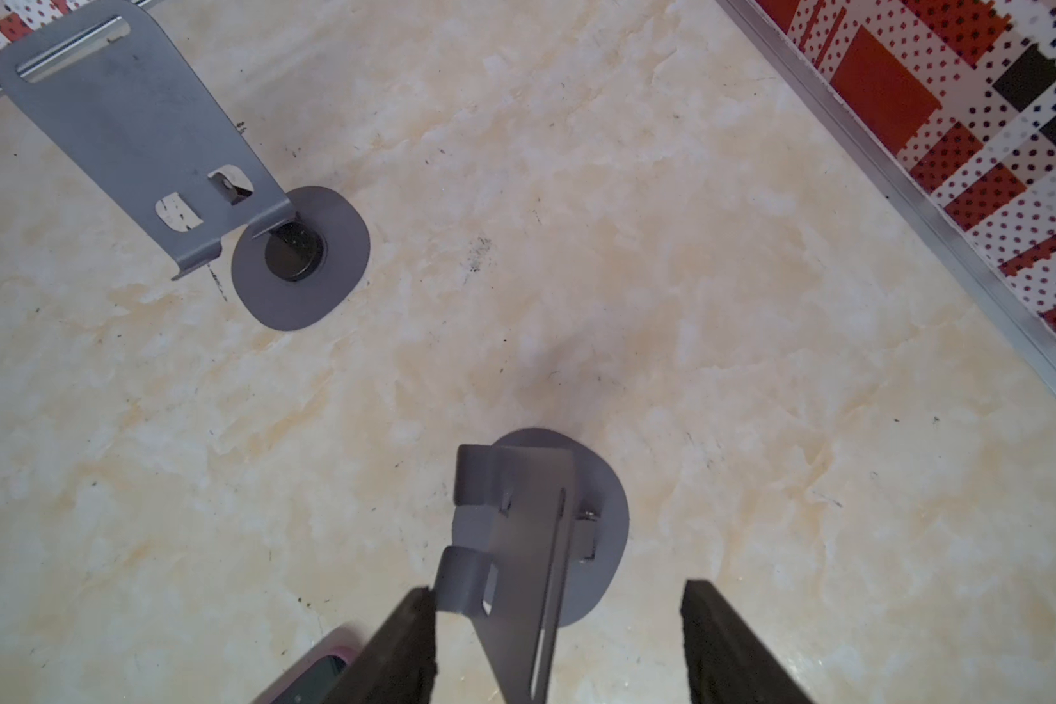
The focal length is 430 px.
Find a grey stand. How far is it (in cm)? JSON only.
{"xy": [114, 94], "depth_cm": 16.6}
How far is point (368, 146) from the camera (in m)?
0.27
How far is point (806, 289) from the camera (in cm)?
22.3
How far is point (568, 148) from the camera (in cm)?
25.7
